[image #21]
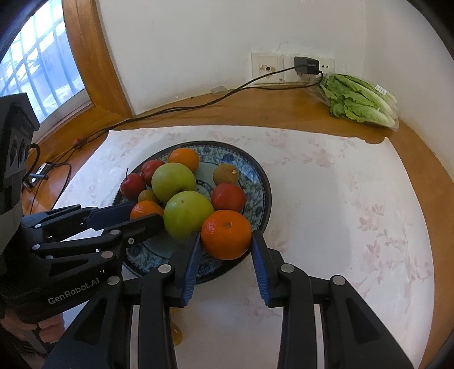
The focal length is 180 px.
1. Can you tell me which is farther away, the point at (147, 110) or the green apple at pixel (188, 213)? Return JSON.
{"answer": "point at (147, 110)"}
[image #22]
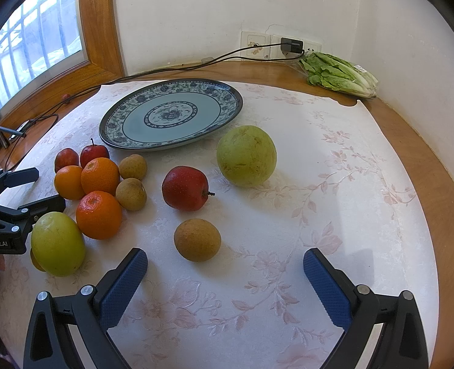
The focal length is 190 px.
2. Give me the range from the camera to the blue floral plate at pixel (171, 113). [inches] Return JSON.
{"answer_in": 8.5}
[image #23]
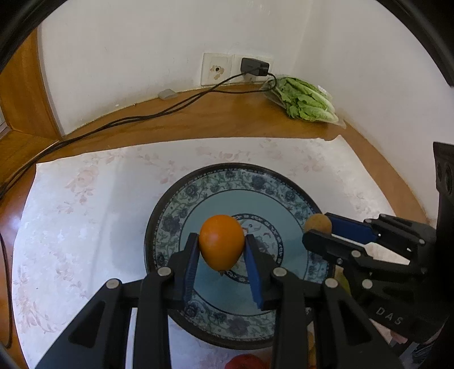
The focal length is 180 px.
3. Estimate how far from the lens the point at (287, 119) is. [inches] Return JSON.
{"answer_in": 13.4}
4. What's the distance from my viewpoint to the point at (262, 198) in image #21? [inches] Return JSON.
{"answer_in": 6.4}
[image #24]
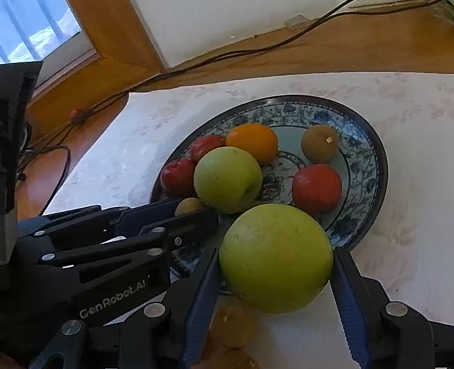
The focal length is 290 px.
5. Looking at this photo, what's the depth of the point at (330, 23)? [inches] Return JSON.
{"answer_in": 15.2}
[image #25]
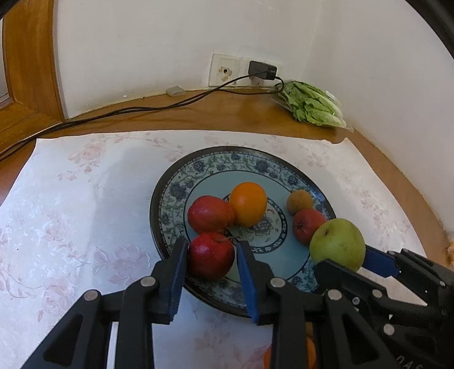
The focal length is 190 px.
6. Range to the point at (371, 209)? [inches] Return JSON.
{"answer_in": 9.0}
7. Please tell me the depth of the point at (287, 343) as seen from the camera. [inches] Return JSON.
{"answer_in": 1.7}
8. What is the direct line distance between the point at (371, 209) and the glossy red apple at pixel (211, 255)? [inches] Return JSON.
{"answer_in": 10.2}
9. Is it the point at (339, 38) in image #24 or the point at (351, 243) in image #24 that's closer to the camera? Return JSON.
{"answer": "point at (351, 243) in image #24"}
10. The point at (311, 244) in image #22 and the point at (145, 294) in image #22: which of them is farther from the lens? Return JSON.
{"answer": "point at (311, 244) in image #22"}
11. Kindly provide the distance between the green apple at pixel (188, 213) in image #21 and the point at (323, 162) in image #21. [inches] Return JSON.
{"answer_in": 7.0}
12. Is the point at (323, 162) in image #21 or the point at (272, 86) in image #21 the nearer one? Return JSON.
{"answer": "point at (323, 162) in image #21"}
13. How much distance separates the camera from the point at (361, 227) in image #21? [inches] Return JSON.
{"answer_in": 5.4}
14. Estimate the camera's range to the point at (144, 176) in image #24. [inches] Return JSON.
{"answer_in": 11.3}
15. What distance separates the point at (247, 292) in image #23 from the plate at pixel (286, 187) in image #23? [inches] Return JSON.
{"answer_in": 4.7}
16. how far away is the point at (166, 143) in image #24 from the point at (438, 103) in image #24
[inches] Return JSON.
{"answer_in": 10.8}
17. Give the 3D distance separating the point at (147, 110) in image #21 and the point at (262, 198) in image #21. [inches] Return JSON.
{"answer_in": 16.1}
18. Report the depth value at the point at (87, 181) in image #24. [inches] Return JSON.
{"answer_in": 13.0}
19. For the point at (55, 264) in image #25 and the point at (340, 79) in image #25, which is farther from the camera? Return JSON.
{"answer": "point at (340, 79) in image #25"}
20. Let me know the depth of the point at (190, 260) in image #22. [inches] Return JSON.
{"answer_in": 4.0}
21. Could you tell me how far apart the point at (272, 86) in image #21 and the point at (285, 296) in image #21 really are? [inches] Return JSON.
{"answer_in": 18.3}
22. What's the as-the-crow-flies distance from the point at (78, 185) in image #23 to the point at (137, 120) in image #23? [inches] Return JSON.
{"answer_in": 6.1}
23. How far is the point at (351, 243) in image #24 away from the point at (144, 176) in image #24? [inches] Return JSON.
{"answer_in": 8.4}
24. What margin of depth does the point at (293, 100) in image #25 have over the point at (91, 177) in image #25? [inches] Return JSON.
{"answer_in": 9.5}
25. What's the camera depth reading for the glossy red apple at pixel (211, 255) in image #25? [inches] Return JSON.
{"answer_in": 4.3}
